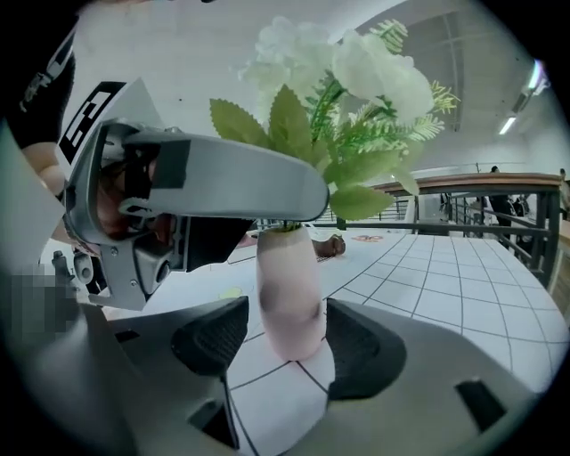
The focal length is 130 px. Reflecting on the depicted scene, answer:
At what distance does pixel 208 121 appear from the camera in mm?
2354

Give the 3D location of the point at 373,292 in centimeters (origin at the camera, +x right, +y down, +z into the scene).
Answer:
(13.9, 9.8, 17.9)

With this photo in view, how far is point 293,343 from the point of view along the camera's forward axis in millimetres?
92

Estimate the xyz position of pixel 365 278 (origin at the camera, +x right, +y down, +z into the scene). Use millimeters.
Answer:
(152, 91, 225)

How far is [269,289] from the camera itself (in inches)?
3.56

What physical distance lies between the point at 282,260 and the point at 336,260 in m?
0.288

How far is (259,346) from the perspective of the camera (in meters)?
0.118

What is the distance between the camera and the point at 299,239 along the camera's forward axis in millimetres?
92

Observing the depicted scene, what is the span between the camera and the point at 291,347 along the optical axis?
0.094 meters

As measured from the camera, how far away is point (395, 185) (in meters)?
0.564

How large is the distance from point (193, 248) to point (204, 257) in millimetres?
14

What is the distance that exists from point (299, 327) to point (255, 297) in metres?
0.151

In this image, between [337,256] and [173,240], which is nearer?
[173,240]

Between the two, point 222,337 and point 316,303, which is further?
point 316,303

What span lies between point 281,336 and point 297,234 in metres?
0.084

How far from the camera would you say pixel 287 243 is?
0.089 m

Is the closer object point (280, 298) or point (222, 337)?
point (222, 337)

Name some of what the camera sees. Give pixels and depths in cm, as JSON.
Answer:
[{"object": "pale pink vase", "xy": [289, 299], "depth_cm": 8.7}]
